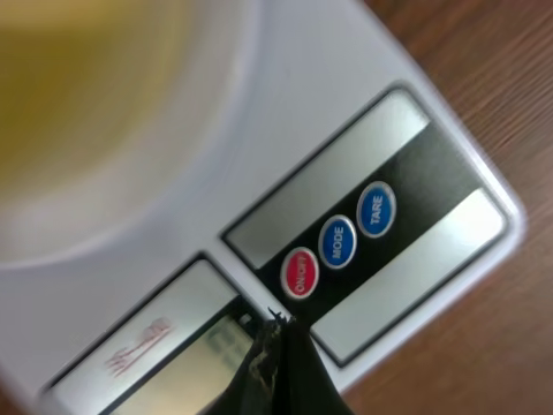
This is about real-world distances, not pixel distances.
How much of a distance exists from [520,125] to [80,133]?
132 mm

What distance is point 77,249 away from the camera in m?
0.101

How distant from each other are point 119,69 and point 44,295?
0.232ft

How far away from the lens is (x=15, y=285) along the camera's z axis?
114 mm

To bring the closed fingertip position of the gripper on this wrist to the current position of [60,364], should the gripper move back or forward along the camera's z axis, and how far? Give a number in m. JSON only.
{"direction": "forward", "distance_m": 0.020}

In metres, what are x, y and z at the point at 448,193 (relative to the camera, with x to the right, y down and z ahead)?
(0.050, -0.004, 0.106)

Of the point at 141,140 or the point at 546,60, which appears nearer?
the point at 141,140

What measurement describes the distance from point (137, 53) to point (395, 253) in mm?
87

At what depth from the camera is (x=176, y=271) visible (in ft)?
0.362

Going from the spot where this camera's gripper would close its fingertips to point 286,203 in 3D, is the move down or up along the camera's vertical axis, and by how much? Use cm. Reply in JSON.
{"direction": "up", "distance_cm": 3.5}

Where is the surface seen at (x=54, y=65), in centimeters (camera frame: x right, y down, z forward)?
(-5.4, -3.5, 9.3)

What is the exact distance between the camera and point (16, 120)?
9.5 cm

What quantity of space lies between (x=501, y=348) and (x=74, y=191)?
140 millimetres

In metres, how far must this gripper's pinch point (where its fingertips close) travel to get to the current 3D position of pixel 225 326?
0.025

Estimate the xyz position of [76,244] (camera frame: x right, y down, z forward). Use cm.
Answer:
(-5.3, 1.0, 10.0)

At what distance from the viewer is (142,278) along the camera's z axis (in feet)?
0.364

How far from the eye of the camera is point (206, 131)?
9.8 cm

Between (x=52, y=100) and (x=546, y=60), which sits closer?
(x=52, y=100)

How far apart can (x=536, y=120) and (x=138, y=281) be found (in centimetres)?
13.6

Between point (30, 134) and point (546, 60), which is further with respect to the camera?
point (546, 60)

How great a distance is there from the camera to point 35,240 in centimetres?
10.0

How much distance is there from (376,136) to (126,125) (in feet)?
0.216

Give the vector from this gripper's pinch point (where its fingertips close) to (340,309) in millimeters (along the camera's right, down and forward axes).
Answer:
(16, -3, 16)

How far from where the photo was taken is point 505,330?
122 millimetres

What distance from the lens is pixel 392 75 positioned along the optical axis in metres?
0.103
